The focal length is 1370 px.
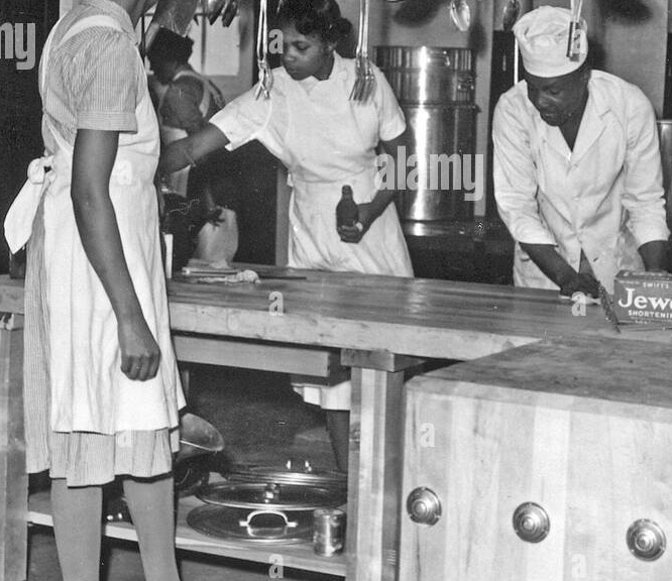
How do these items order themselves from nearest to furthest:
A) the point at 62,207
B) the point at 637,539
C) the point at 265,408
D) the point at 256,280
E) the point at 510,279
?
1. the point at 637,539
2. the point at 62,207
3. the point at 256,280
4. the point at 510,279
5. the point at 265,408

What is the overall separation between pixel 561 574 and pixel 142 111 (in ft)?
4.70

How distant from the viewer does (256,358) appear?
3578 millimetres

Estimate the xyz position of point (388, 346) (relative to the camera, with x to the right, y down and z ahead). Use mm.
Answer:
(118, 123, 3040)

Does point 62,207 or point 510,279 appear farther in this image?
point 510,279

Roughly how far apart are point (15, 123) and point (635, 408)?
653 centimetres

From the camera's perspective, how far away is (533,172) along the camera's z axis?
4.16 m

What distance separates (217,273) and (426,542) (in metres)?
1.59

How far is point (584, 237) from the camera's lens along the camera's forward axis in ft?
13.8

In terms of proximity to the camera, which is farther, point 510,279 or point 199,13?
point 510,279

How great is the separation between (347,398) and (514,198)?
800 millimetres

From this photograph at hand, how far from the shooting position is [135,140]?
9.90 ft

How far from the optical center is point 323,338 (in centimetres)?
315

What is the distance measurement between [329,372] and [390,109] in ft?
3.65

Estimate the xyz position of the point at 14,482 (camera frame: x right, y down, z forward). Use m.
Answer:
(-0.83, 0.50, 3.66)

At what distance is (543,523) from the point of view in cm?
218

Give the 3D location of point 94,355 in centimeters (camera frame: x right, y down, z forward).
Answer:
(-52, 14, 300)

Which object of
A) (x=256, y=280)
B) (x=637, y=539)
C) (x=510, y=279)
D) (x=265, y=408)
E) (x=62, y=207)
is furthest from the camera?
(x=265, y=408)

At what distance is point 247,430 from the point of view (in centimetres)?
614

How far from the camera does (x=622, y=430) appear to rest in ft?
7.02

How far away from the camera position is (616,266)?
4176 millimetres

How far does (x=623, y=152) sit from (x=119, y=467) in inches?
72.6

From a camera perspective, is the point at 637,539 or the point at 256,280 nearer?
the point at 637,539
